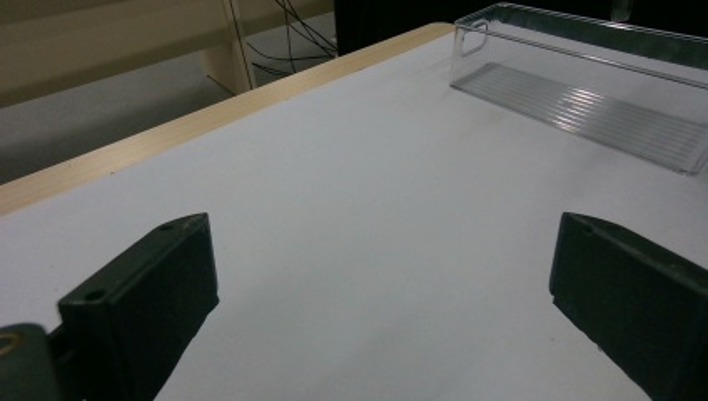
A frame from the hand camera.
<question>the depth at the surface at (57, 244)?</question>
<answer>0.279 m</answer>
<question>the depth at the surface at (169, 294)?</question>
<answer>0.071 m</answer>
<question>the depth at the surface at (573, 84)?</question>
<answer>0.391 m</answer>
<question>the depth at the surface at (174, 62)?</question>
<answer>2.260 m</answer>
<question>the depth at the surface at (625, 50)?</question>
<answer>0.363 m</answer>
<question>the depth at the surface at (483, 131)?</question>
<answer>0.368 m</answer>
